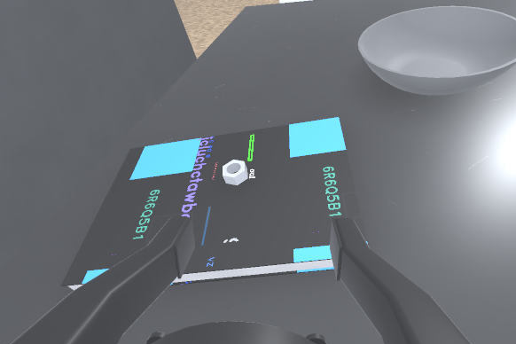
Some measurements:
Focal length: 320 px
Based on the wrist camera, what up or down move of the end effector aligns it with the bowl located at x=444, y=48, in mm? Answer in a sentence.
Go 80 millimetres up.

What lateral offset do the fingertips have to make up to be aligned with the book located at x=228, y=215, in mm? Answer in a sentence.
It comes to 33 millimetres left.

The nut located at x=232, y=168 - right of the hand or not? Answer yes or no.
no

Tell me whether the bowl located at x=444, y=48 is left or right of the end effector. Tell me briefly.
Right for the bowl located at x=444, y=48.

